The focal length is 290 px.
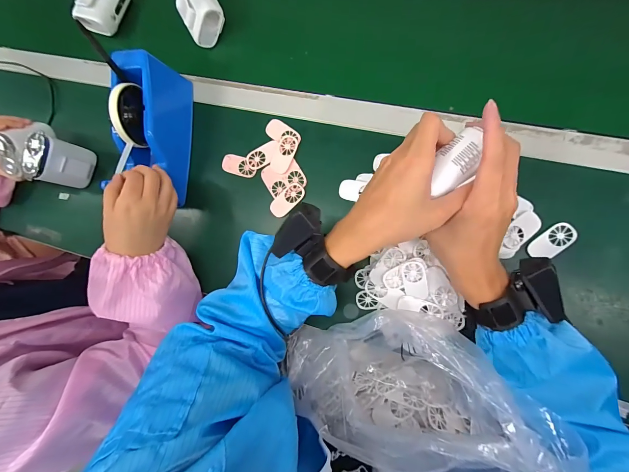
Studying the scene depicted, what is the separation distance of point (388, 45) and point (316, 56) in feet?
0.49

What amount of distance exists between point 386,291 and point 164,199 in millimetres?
318

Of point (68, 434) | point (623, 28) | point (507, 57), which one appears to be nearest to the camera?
point (68, 434)

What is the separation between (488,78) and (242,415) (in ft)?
2.17

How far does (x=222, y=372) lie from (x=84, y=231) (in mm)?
434

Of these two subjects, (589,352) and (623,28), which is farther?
(623,28)

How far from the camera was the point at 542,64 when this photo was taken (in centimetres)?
48.4

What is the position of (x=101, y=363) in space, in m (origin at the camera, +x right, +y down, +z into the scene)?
(-0.282, 0.169, 0.381)

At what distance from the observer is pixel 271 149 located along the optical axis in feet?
1.43

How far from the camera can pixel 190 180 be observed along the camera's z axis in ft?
1.53

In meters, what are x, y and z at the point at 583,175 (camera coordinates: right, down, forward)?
(0.340, -0.077, 0.363)

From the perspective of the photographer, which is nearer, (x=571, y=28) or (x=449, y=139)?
(x=449, y=139)

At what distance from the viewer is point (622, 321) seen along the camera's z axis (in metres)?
0.35

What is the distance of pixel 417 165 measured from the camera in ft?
0.87

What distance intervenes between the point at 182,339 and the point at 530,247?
453mm

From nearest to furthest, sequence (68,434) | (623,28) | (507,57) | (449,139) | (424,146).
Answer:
1. (424,146)
2. (449,139)
3. (68,434)
4. (623,28)
5. (507,57)

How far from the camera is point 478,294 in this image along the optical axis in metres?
0.31

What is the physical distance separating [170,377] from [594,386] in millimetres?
428

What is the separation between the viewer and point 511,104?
1.700ft

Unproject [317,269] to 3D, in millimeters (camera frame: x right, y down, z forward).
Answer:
(3, 35, 300)

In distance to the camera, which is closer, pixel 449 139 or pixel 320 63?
pixel 449 139

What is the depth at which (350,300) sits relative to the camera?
0.41m

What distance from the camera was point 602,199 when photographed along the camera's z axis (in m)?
0.36
